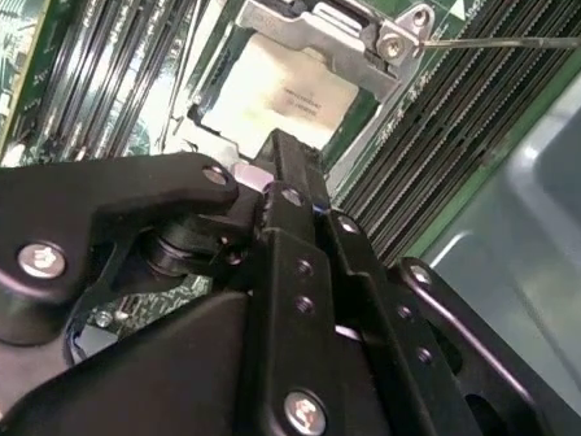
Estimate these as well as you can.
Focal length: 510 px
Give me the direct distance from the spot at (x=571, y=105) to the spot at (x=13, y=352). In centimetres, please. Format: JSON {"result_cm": 20.1}
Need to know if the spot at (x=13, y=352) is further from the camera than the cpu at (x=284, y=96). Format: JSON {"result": false}
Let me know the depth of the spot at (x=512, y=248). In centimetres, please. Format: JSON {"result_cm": 19.2}
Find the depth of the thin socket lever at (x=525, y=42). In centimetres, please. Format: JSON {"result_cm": 18.2}
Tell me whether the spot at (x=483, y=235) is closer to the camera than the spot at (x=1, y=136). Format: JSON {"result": false}
